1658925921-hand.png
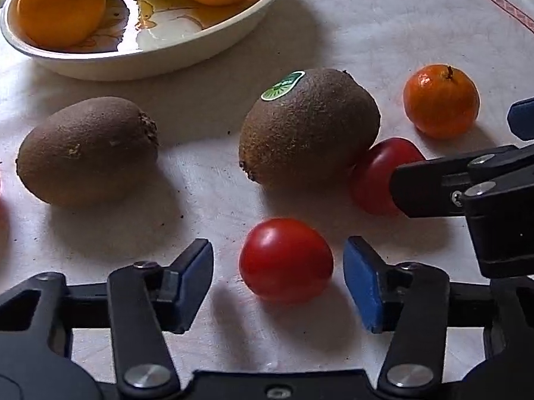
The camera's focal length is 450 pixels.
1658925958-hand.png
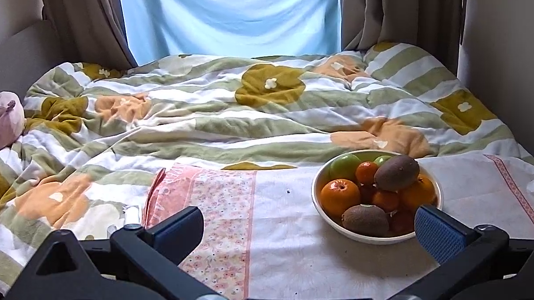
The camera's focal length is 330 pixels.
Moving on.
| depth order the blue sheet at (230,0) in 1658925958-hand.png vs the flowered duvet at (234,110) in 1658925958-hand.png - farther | The blue sheet |
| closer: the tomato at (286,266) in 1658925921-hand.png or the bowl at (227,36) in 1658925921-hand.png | The tomato |
